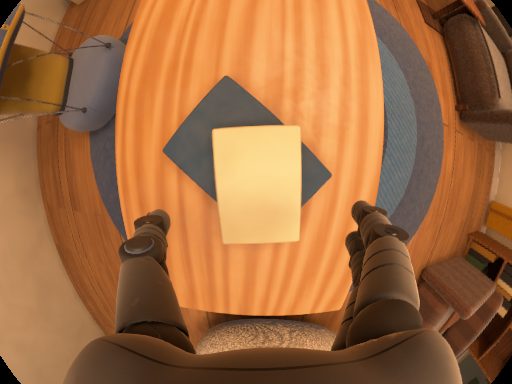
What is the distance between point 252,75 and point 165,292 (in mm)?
340

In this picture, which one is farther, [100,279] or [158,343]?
[100,279]

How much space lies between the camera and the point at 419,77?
0.614 m

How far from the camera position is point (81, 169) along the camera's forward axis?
0.782m

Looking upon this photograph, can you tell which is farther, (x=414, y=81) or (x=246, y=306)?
(x=414, y=81)

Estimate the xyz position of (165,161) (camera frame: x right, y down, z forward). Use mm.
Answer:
(-178, -60, 326)

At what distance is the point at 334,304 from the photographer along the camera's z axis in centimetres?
41.6

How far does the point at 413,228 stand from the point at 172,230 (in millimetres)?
1283

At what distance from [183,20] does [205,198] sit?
1.306ft

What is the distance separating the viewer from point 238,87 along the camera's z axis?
0.888 ft

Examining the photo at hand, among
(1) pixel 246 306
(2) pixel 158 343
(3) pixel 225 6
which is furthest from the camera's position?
(1) pixel 246 306

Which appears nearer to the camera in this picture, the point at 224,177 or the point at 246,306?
the point at 224,177

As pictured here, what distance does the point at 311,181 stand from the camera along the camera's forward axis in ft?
1.011

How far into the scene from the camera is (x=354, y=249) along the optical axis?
0.414ft

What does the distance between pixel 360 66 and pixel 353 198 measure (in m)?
0.280

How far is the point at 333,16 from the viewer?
240mm

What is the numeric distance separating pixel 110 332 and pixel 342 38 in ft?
10.018

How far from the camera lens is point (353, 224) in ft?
1.161

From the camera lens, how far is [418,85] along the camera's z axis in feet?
2.065

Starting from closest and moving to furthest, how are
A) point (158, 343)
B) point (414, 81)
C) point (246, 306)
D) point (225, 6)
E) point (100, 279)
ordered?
point (158, 343)
point (225, 6)
point (246, 306)
point (414, 81)
point (100, 279)

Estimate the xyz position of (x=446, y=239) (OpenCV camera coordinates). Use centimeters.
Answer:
(157.0, 39.2, 88.0)

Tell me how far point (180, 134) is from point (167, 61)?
172 millimetres

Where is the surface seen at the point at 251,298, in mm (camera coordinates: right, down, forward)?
(-11, 267, 406)
